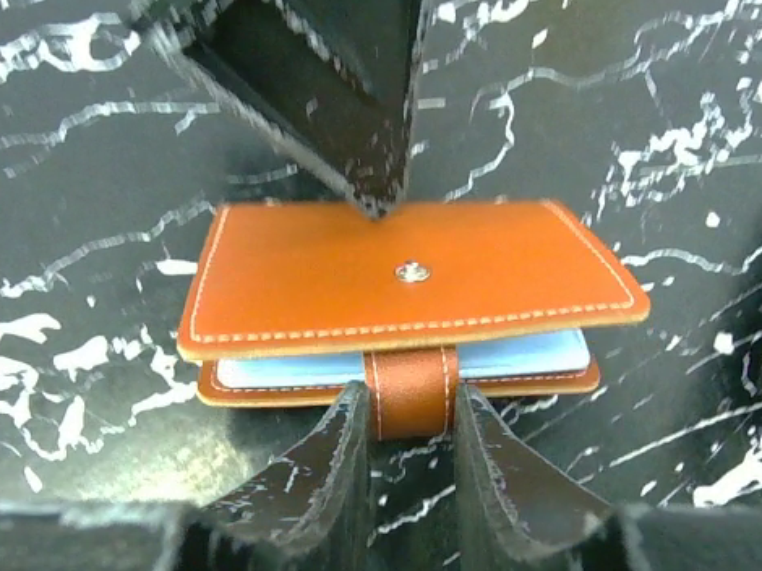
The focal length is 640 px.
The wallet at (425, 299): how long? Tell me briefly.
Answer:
Somewhere around 10.3cm.
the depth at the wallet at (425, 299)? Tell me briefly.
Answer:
Roughly 14.8cm from the viewpoint.
